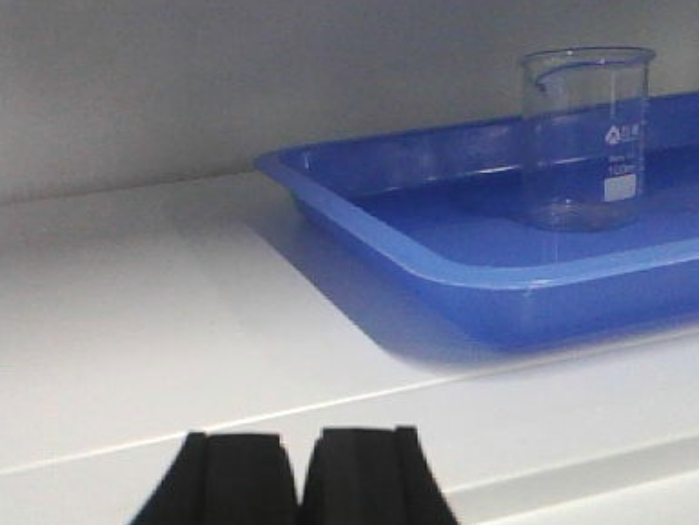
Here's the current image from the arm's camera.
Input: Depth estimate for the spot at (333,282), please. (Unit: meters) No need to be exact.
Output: 0.36 meters
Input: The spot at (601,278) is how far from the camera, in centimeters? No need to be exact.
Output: 27 centimeters
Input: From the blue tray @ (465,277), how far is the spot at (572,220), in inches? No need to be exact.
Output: 6 inches
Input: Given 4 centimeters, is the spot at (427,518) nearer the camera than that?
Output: no
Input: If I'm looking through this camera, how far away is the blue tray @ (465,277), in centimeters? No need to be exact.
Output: 27 centimeters
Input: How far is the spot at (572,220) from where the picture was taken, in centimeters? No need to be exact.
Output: 40 centimeters
